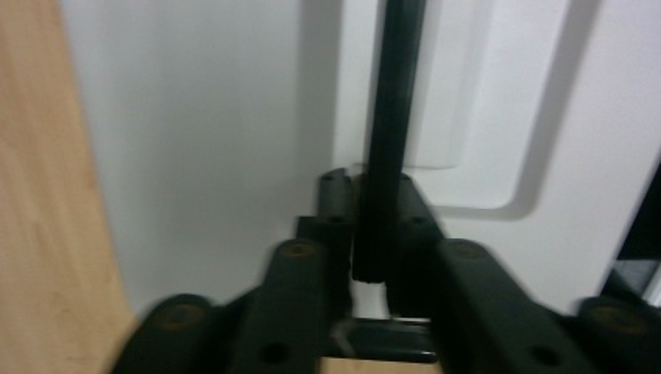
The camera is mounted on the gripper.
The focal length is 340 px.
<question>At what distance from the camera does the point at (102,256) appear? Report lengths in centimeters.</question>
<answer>about 29.4 centimeters</answer>
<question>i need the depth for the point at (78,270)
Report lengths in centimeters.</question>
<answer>about 30.0 centimeters</answer>
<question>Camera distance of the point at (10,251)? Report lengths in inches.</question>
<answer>about 11.5 inches</answer>
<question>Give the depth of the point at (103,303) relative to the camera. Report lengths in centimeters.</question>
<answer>about 31.4 centimeters</answer>
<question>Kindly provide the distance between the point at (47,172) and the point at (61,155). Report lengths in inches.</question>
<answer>about 0.8 inches</answer>
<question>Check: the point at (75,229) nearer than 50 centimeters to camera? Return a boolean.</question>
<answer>true</answer>
